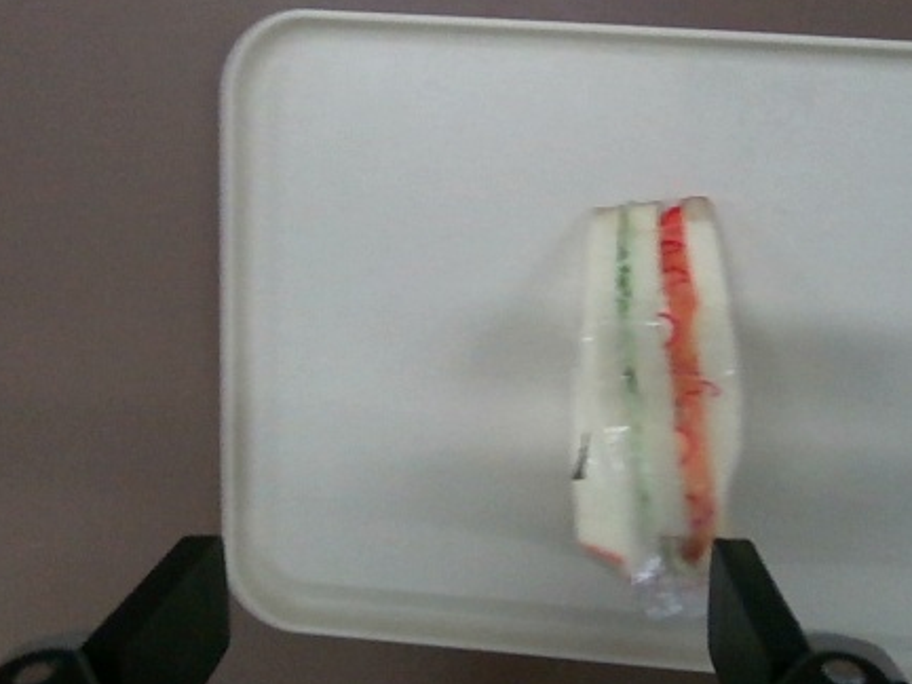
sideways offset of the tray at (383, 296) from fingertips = left by 5.0 cm
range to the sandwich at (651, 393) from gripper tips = 15.2 cm
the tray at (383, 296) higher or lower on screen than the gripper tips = higher
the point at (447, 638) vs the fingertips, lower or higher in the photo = lower
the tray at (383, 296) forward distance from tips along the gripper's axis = 18.2 cm
